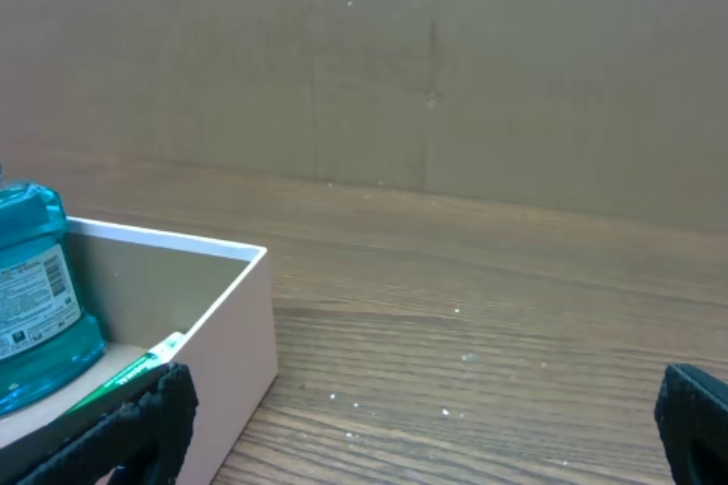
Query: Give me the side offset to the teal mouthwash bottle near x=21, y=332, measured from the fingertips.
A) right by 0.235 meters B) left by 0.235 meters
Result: B) left by 0.235 meters
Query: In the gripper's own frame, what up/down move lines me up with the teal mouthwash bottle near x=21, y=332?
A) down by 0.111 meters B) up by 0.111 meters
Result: A) down by 0.111 meters
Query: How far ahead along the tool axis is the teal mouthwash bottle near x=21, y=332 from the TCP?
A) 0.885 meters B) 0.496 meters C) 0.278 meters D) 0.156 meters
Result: D) 0.156 meters
